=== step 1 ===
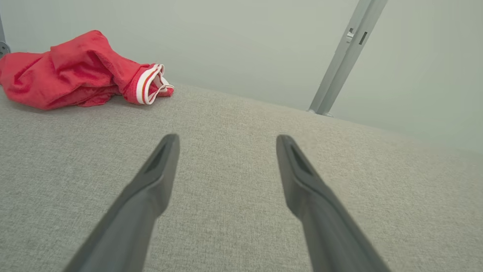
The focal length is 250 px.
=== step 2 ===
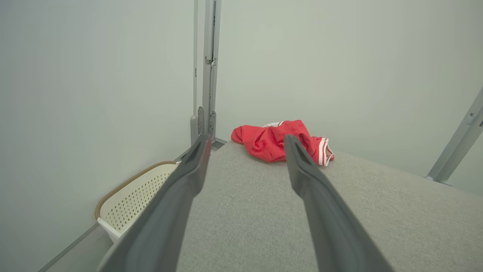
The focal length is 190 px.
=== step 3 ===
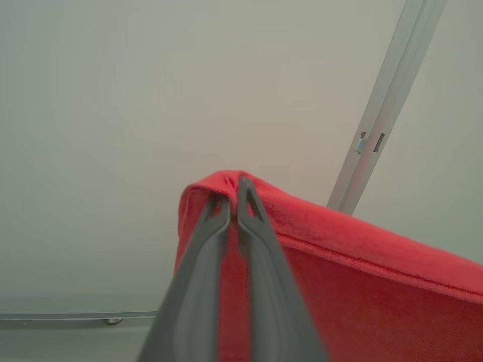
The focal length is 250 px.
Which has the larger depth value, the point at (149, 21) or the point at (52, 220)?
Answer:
The point at (52, 220).
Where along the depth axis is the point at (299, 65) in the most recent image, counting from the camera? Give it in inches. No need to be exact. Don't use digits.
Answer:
Thirteen inches.
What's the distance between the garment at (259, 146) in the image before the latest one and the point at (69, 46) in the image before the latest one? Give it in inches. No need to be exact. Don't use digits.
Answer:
Seventeen inches.
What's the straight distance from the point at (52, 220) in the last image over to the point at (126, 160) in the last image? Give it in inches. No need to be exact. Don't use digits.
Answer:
Six inches.
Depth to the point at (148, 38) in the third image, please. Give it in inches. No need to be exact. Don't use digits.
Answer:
Eleven inches.
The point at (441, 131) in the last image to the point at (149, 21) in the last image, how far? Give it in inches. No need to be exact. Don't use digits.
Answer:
Twenty inches.
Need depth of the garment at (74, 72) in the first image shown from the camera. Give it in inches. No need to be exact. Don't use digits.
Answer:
Eleven inches.
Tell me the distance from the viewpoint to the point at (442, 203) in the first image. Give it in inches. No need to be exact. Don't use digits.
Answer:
Thirteen inches.
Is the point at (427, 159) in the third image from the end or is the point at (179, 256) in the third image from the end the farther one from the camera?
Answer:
The point at (427, 159) in the third image from the end.
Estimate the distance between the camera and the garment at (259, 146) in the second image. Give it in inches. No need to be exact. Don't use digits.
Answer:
Sixteen inches.
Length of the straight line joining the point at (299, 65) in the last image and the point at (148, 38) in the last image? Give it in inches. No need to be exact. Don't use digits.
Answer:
Eight inches.
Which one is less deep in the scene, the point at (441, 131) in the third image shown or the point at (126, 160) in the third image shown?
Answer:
The point at (126, 160) in the third image shown.
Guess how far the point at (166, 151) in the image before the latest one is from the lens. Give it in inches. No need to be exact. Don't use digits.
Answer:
Twenty-nine inches.
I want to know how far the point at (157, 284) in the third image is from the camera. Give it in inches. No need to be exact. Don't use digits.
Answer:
Eighteen inches.
